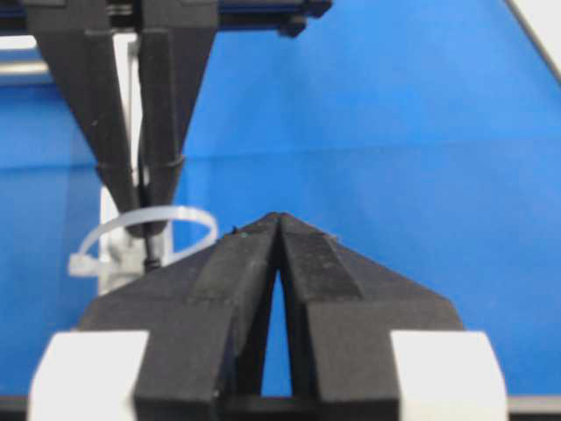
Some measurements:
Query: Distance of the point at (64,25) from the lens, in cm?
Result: 15.4cm
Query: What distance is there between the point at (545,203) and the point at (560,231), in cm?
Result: 1.8cm
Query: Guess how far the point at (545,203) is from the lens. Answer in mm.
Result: 303mm
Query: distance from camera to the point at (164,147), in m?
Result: 0.176m
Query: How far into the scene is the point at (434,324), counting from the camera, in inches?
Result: 2.7in
